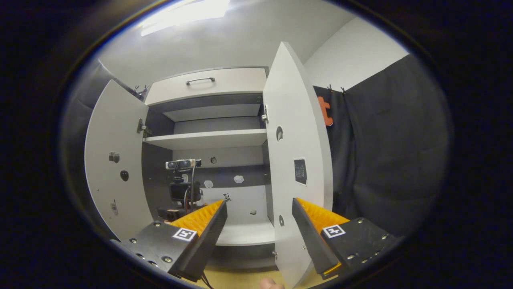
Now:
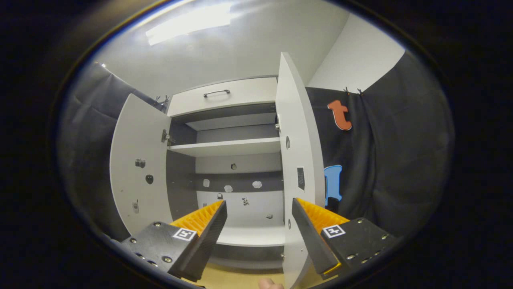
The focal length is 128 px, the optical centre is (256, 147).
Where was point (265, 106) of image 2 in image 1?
[250, 97]
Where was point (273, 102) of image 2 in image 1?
[260, 93]
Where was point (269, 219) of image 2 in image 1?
[252, 215]
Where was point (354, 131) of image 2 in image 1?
[335, 127]
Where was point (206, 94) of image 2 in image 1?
[188, 82]
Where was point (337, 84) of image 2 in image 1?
[319, 82]
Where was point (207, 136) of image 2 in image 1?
[186, 127]
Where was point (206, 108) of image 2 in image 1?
[187, 96]
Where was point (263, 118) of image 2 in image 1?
[245, 109]
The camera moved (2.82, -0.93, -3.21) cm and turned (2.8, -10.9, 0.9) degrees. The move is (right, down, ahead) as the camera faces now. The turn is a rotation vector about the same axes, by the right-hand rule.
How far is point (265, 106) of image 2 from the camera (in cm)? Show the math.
Match in image 1: (250, 97)
Lens distortion: too large to triangulate
Estimated depth ≈ 49.0 cm
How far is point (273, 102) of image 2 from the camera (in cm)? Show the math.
Match in image 1: (260, 93)
Lens distortion: too large to triangulate
Estimated depth ≈ 46.3 cm
